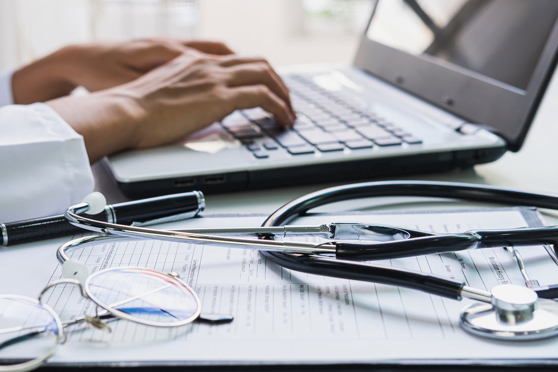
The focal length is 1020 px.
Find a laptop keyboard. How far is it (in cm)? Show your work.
Location: (315, 125)
Opposite edges: (221, 122), (421, 139)
Apparent size = sqrt((421 - 221)^2 + (139 - 122)^2) = 201 px
Real size ≈ 12.5 cm
Depth = focal length * real size / apparent size = 1020 * 12.5 / 201 = 63.4 cm
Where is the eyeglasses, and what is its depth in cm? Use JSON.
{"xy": [42, 327], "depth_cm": 39.6}
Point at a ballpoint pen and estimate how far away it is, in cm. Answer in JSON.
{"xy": [63, 227], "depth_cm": 49.5}
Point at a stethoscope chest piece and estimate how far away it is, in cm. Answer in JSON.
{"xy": [516, 315], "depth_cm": 38.8}
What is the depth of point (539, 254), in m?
0.457
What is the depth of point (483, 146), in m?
0.588
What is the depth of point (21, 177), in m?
0.534
